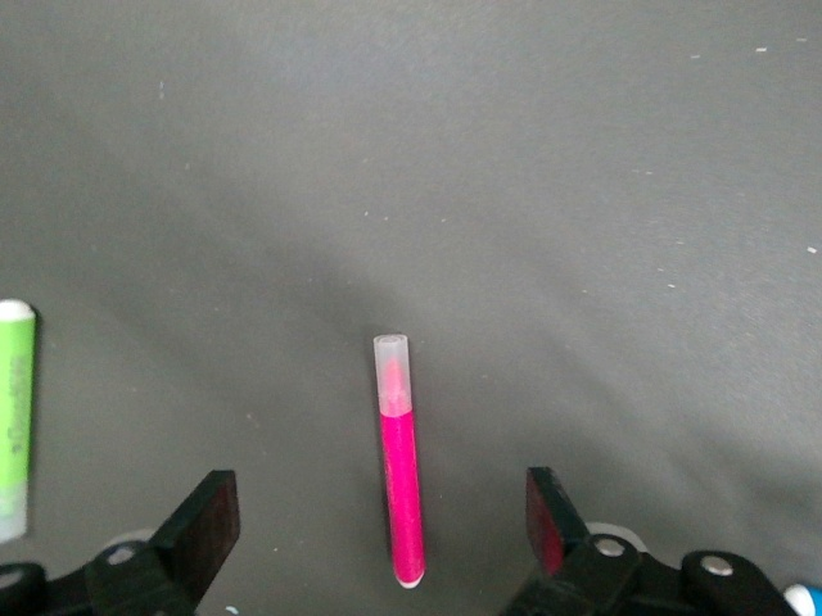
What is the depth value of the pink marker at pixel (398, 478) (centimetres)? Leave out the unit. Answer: 23.4
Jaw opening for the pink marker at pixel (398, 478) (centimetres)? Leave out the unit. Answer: 1.6
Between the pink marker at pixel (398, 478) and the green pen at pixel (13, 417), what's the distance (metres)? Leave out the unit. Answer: 0.192
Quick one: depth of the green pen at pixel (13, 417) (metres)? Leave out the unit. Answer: 0.242
